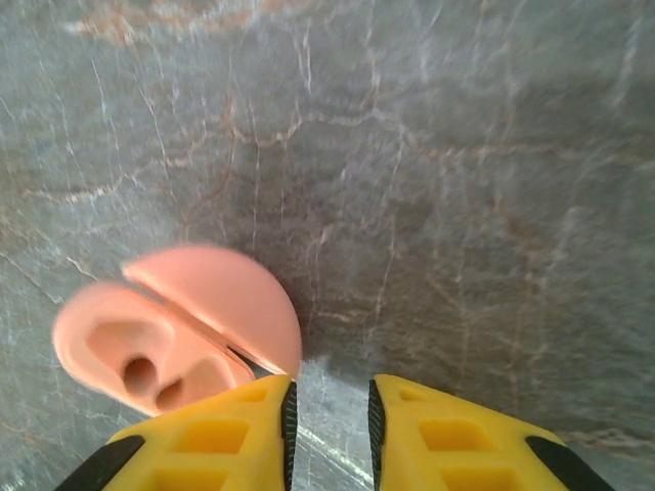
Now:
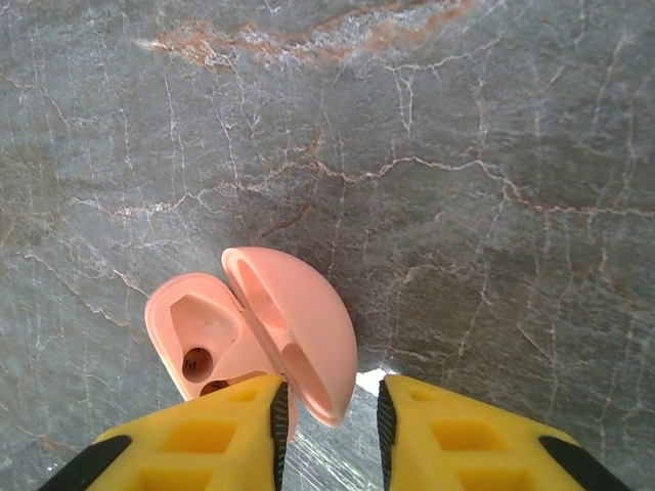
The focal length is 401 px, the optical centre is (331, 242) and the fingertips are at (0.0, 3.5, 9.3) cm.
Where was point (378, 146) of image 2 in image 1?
[284, 108]
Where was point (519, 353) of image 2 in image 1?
[430, 305]
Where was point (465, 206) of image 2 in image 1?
[367, 159]
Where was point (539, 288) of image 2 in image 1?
[442, 237]
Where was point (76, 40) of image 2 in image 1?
[11, 31]
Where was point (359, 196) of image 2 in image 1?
[272, 160]
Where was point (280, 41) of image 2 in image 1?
[189, 10]
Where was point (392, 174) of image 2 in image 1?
[299, 134]
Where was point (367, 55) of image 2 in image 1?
[266, 17]
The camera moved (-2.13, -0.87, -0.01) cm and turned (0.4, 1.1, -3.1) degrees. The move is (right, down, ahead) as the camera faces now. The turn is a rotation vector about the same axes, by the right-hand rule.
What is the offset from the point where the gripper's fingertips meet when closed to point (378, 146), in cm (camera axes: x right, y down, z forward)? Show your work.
Match in image 1: (284, 108)
Lens distortion: small
Without the rotation = (284, 108) rotated by (-0.4, -1.1, 3.1) degrees = (284, 108)
Shift in x = 284 - 378 = -94 px
Pixels from centre = 284 - 331 = -47 px
Depth = (focal length * move right - pixels from centre * move ahead) / shift = (401 * (-2.13) - (-47) * (-0.01)) / (-94) = (-854.13 - 0.47) / (-94) = -854.6 / (-94) = 9.1 cm
Right of the camera = (x - centre x) * depth / focal length = (378 - 331) * 9.1 / 401 = 1.1 cm
Down from the camera = (y - centre y) * depth / focal length = (146 - 242) * 9.1 / 401 = -2.2 cm
Offset = (right, down, depth) - fingertips = (1.1, -2.2, 9.1) - (0.0, 3.5, 9.3) = (1.1, -5.7, -0.2) cm
Is that point where the fingertips would close? no
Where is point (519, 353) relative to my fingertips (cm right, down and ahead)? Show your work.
Match in image 1: (430, 305)
Lens distortion: small
Without the rotation = (430, 305) rotated by (-0.4, -1.1, 3.1) degrees = (418, 313)
Shift in x = 418 - 519 = -101 px
Pixels from centre = 418 - 331 = 87 px
Depth = (focal length * move right - pixels from centre * move ahead) / shift = (401 * (-2.13) - 87 * (-0.01)) / (-101) = (-854.13 - (-0.87)) / (-101) = -853.26 / (-101) = 8.4 cm
Right of the camera = (x - centre x) * depth / focal length = (519 - 331) * 8.4 / 401 = 3.9 cm
Down from the camera = (y - centre y) * depth / focal length = (353 - 242) * 8.4 / 401 = 2.3 cm
Offset = (right, down, depth) - fingertips = (3.9, 2.3, 8.4) - (0.0, 3.5, 9.3) = (3.9, -1.2, -0.9) cm
Is that point where the fingertips would close? maybe
